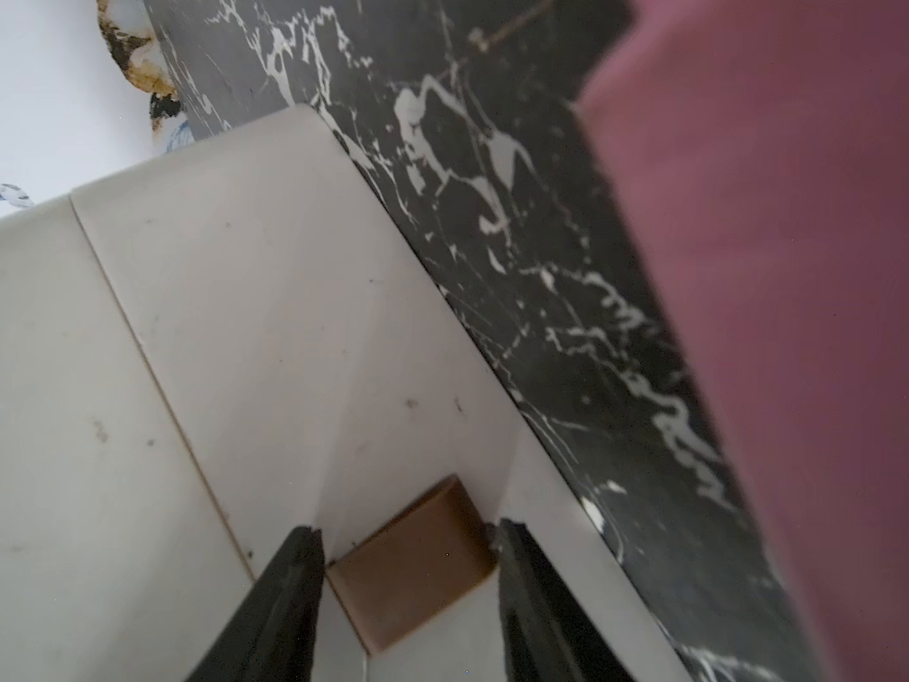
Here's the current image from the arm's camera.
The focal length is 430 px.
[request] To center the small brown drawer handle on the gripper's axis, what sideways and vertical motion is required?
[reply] Getting the TCP in line with the small brown drawer handle takes 0.000 m left and 0.009 m down.
